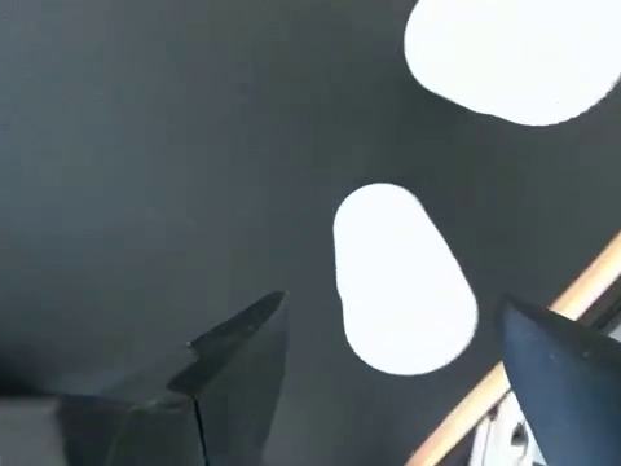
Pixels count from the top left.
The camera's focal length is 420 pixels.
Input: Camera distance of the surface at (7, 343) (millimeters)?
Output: About 183 millimeters
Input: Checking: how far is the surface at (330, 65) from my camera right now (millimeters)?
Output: About 134 millimeters
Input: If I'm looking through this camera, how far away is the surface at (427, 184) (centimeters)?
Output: About 15.0 centimeters
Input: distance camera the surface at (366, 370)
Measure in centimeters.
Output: About 18.9 centimeters
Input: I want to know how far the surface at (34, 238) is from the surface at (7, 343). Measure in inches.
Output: About 2.1 inches
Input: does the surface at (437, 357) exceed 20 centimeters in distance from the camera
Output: No
